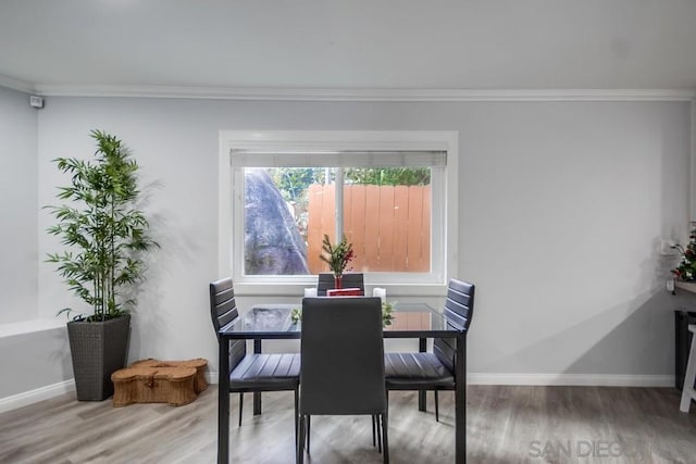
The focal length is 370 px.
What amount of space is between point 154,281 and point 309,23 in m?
2.36

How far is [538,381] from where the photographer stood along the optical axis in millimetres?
3062

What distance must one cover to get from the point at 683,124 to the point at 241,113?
3677mm

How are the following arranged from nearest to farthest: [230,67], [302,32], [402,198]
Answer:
[302,32], [230,67], [402,198]

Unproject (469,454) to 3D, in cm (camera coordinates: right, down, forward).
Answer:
(70, 129, 213)

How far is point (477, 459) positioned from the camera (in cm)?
209

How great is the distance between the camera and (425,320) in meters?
2.22

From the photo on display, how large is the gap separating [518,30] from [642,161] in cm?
180

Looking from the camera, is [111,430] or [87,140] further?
[87,140]

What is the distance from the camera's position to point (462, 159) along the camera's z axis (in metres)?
3.11

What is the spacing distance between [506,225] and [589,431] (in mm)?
1540

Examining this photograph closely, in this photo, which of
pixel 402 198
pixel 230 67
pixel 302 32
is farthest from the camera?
pixel 402 198

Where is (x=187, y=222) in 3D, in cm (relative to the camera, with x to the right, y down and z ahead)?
(-136, -8, 312)

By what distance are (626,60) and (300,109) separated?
2382mm

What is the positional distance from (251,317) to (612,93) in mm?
3324

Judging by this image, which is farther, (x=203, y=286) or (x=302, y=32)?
(x=203, y=286)

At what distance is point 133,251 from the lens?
3.09 metres

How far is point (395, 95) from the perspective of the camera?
3.09 meters

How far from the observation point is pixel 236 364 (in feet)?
7.35

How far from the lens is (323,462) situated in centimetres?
205

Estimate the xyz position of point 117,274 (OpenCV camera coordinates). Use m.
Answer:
(-1.93, 0.36, 3.09)

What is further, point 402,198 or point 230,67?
point 402,198

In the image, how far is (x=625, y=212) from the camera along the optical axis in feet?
10.0
